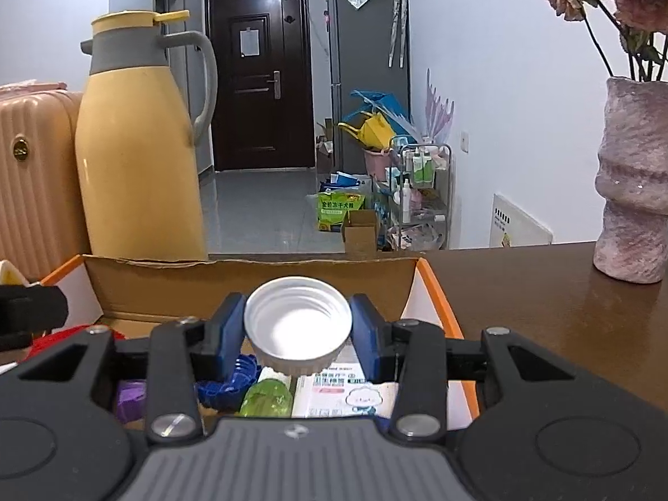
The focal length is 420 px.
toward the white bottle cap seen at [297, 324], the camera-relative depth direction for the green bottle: closer
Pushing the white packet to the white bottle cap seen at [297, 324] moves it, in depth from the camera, closer
